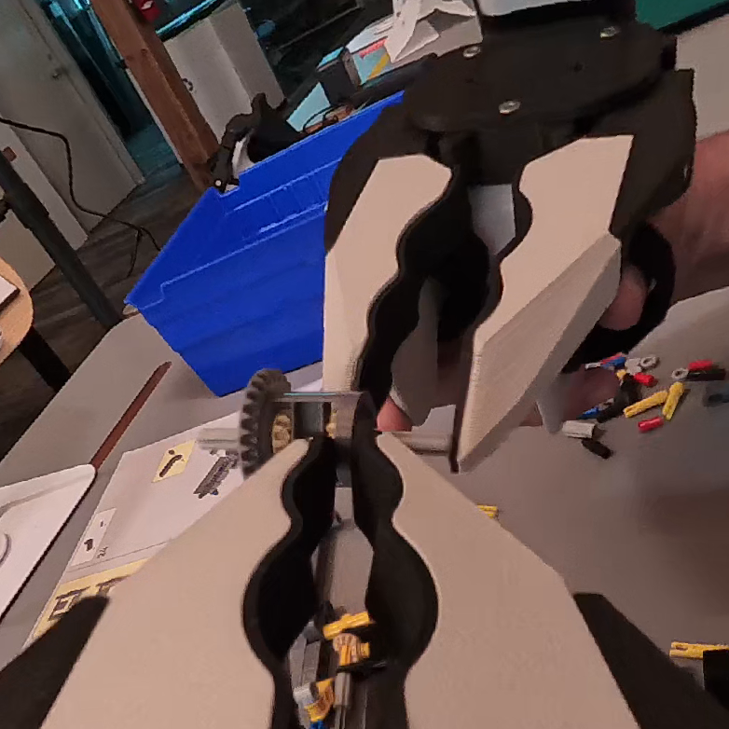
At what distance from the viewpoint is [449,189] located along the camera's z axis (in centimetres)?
21.1

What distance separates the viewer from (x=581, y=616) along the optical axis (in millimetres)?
89

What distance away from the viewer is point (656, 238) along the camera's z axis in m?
0.223

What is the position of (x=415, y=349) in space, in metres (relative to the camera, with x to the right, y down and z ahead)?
(0.015, -0.002, 0.217)

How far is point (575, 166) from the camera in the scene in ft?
0.662

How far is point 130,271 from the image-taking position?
4.303 m

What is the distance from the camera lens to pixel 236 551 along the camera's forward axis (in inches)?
3.94

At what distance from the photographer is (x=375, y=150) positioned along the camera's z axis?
0.239m

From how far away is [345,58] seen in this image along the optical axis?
1.301m

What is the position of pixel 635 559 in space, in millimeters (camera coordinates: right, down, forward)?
(110, 81, 295)

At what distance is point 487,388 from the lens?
15.8 centimetres
